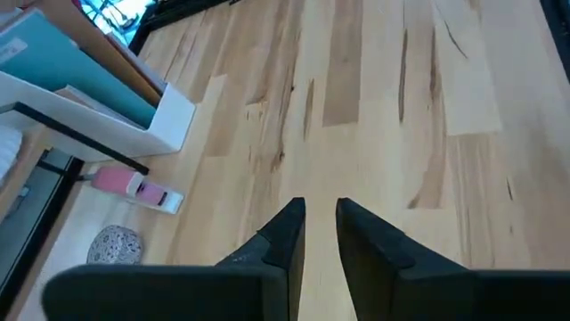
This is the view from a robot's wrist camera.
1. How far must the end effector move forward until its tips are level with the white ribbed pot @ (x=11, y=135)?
Looks like 225 millimeters.
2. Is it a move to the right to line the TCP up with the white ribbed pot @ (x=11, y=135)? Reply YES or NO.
NO.
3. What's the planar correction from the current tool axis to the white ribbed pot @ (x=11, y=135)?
The gripper should go 332 millimeters to the left and 27 millimeters down.
